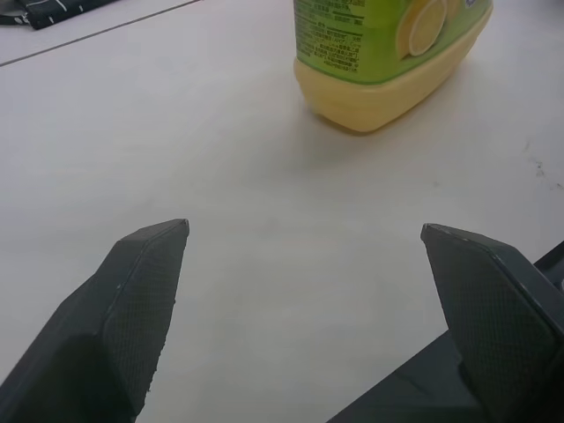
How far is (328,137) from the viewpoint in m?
0.201

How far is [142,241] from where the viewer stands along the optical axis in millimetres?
75

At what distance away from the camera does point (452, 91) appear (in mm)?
218

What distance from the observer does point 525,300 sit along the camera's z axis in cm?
6.1

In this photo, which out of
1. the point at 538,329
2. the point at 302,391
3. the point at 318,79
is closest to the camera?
the point at 538,329

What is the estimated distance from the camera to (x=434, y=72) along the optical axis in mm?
194

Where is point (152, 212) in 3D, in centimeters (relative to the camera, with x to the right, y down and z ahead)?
(-6.5, 0.0, 17.4)

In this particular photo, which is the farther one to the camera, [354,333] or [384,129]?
[384,129]

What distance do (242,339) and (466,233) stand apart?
8.5 centimetres

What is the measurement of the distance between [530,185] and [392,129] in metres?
0.075

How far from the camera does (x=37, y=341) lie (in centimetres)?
5.7

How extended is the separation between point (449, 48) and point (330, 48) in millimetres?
80

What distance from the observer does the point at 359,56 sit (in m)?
0.162

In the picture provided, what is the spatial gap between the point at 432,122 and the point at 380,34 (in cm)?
7.1

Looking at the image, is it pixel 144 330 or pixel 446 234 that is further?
pixel 446 234

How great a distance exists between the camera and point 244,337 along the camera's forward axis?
0.130 meters

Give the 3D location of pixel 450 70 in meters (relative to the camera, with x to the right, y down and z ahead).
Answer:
(0.106, -0.090, 0.216)

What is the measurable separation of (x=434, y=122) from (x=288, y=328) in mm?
146

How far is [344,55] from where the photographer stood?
16.4cm

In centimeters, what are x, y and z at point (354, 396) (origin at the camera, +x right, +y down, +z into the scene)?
(2.5, 6.3, 11.8)

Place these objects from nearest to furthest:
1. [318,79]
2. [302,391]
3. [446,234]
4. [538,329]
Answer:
[538,329], [446,234], [302,391], [318,79]

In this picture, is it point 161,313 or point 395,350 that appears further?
point 395,350

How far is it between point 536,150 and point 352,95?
4.04 inches
